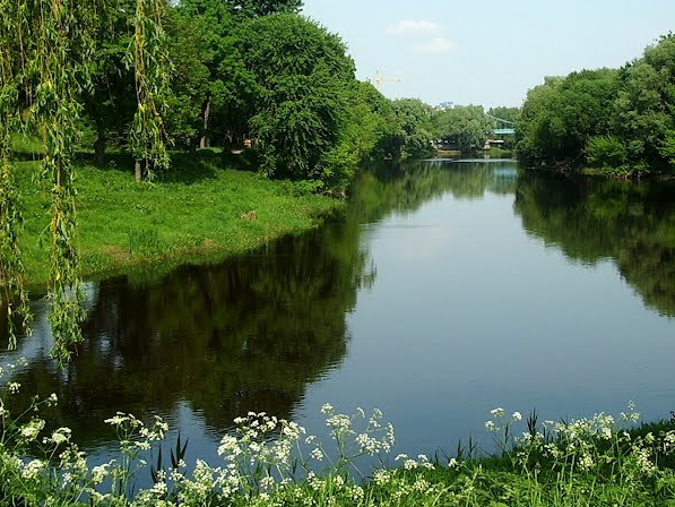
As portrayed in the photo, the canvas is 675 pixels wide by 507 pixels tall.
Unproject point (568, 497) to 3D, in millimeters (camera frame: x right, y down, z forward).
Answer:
(1777, 1867, 6553)

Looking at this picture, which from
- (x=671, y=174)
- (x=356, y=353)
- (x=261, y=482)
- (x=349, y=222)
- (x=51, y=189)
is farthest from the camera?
(x=671, y=174)

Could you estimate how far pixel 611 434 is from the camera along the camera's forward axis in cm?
767

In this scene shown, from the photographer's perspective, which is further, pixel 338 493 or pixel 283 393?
pixel 283 393

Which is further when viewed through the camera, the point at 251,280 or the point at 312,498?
the point at 251,280

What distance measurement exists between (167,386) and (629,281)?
15860 mm

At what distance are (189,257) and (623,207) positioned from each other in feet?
90.7

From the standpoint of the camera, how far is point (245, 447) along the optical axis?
8.34m

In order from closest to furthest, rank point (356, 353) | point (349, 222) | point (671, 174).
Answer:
1. point (356, 353)
2. point (349, 222)
3. point (671, 174)

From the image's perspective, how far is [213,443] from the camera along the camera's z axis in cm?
1290

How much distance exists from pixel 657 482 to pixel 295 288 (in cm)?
1888

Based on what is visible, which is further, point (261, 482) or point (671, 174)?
point (671, 174)

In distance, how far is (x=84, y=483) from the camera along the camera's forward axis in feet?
25.0

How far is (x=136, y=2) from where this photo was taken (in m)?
6.52

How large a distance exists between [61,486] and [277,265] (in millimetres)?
22010

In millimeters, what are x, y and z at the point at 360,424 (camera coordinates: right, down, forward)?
(366, 2618, 13314)

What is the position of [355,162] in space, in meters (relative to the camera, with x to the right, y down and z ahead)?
(1.16, -5.80, 53.59)

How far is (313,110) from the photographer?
147 ft

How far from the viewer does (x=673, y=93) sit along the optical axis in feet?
194

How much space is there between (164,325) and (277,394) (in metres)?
5.77

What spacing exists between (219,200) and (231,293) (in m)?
15.0

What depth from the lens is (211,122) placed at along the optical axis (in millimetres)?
52622

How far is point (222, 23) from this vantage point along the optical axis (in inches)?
1958
